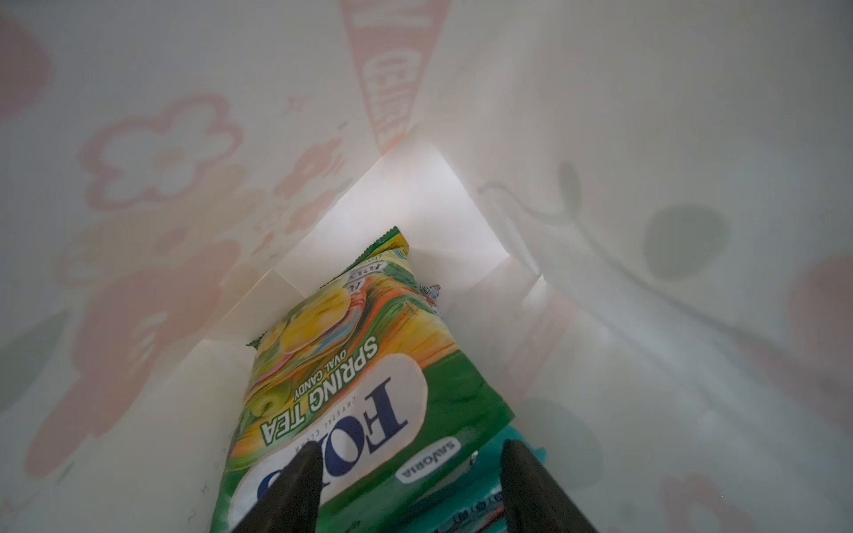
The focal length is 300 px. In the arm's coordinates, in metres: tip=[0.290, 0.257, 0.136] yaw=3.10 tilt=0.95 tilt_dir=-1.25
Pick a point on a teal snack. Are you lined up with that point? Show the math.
Teal snack: pixel (489, 484)
Spot straight below the gripper: (418, 456)
Offset right in the image ≈ 0.021 m
Offset up in the image ≈ -0.008 m
Image right, in the arm's axes = (cos(yaw), sin(yaw)) = (cos(3.10), sin(3.10)) = (-0.999, 0.042)
Image up, in the arm's axes = (-sin(yaw), cos(yaw)) = (-0.042, -0.999)
Move = offset right × image right + offset up × image up = 0.021 × (-0.999, 0.042) + (-0.008) × (-0.042, -0.999) = (-0.021, 0.009) m
Goal = tip + move = (0.290, 0.257) + (-0.021, 0.009) = (0.269, 0.266) m
Distance to move = √((-0.021)² + 0.009²) = 0.023 m
Lined up (within 0.02 m)? 0.023 ≥ 0.02, so no
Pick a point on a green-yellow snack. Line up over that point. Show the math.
Green-yellow snack: pixel (351, 369)
Spot straight below the gripper: (418, 456)
Offset right in the image ≈ -0.037 m
Offset up in the image ≈ 0.030 m
Image right, in the arm's axes = (cos(yaw), sin(yaw)) = (cos(3.10), sin(3.10)) = (-0.999, 0.042)
Image up, in the arm's axes = (-sin(yaw), cos(yaw)) = (-0.042, -0.999)
Move = offset right × image right + offset up × image up = -0.037 × (-0.999, 0.042) + 0.030 × (-0.042, -0.999) = (0.036, -0.032) m
Goal = tip + move = (0.290, 0.257) + (0.036, -0.032) = (0.326, 0.225) m
Distance to move = √(0.036² + (-0.032)²) = 0.048 m
Lined up already (within 0.02 m)? 0.048 ≥ 0.02, so no
